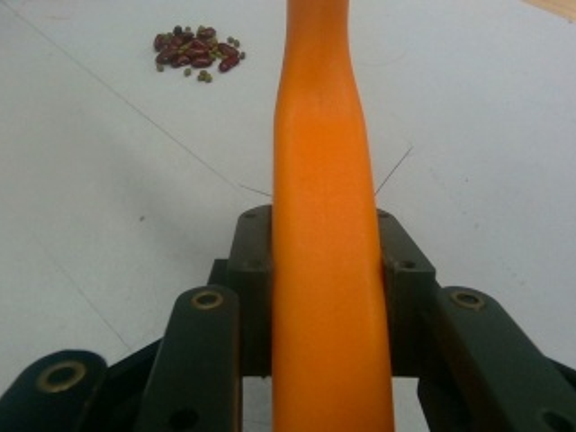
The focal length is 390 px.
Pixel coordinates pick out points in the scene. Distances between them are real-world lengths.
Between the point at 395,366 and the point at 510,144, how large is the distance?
21.2cm

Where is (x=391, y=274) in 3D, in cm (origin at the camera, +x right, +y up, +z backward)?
(2.1, -1.2, -7.8)

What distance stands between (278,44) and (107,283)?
0.672 ft

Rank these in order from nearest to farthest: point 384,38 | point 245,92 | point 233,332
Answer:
point 233,332, point 245,92, point 384,38

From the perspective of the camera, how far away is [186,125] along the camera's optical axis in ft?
0.79

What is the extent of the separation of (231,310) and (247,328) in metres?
0.01

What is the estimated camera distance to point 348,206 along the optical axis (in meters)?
0.09

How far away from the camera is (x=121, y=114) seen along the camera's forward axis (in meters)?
0.24

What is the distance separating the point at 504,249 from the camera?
0.671 ft

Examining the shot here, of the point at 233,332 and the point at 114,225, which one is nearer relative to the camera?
the point at 233,332

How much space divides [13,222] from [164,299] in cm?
9.4

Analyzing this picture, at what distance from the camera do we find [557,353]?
0.583 ft

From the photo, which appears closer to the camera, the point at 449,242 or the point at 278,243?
the point at 278,243

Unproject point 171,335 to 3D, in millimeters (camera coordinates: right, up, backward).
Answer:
(-18, -19, -62)

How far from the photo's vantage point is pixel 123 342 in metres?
0.17

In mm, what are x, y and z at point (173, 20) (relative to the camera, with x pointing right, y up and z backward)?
(-88, 151, -298)

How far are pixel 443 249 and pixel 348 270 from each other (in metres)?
0.14

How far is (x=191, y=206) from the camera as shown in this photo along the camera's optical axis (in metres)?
0.21

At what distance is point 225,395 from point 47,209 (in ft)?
0.65

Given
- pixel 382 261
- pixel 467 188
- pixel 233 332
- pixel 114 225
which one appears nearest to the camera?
pixel 233 332

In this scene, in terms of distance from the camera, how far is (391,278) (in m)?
0.08

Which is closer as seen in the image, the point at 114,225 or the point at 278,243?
the point at 278,243

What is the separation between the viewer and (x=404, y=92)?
26.4cm
